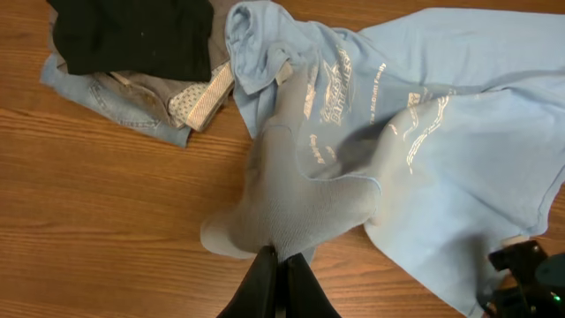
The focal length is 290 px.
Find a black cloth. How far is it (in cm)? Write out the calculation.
Pixel: (139, 35)
Edges: (54, 40), (207, 40)
Size in pixels = 207 - 54 = 153 px
Actual size ~ 16.9 cm
Depth = focal length * actual size / size in pixels = 290 * 16.9 / 153 = 32.0 cm
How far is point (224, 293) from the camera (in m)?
0.43
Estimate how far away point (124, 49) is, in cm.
32.5
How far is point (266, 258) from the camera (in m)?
0.08
